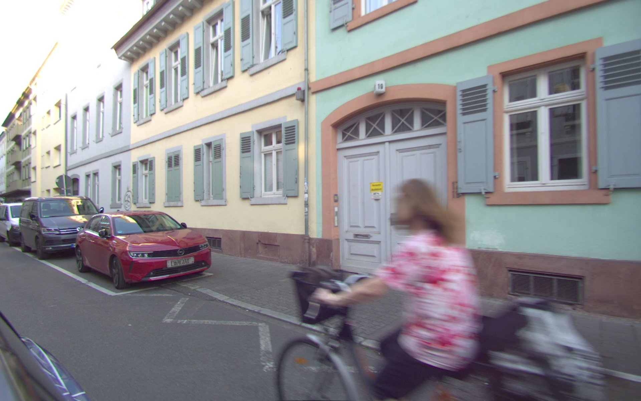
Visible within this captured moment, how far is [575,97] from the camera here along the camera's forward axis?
454cm

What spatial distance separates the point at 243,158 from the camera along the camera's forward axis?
9178 mm

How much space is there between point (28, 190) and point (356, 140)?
3451 centimetres

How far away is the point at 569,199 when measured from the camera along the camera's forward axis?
4.45m

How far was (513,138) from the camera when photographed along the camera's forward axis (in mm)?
5067

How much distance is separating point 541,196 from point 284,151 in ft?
17.4

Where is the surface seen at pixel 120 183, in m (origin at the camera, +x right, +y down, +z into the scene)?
(-9.33, -0.75, 15.96)

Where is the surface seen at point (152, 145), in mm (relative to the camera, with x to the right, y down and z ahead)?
(-6591, -2109, 13415)

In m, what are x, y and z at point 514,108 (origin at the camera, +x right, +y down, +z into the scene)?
(2.99, -1.32, 5.00)

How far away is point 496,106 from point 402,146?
1737 mm

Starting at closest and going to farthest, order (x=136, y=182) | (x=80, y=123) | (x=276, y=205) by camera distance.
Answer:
(x=276, y=205)
(x=136, y=182)
(x=80, y=123)

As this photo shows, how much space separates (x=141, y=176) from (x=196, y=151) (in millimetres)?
4999

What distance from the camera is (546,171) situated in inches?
189

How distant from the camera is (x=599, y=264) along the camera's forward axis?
14.0 ft

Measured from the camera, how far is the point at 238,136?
372 inches

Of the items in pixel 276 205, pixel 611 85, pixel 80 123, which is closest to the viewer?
pixel 611 85

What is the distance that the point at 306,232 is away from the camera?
24.6 ft

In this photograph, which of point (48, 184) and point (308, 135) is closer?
point (308, 135)

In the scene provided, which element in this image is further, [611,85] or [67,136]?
[67,136]

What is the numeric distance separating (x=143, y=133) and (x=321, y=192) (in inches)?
409

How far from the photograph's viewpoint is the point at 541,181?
191 inches

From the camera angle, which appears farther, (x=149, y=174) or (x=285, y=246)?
(x=149, y=174)

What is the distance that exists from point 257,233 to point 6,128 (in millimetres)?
54209
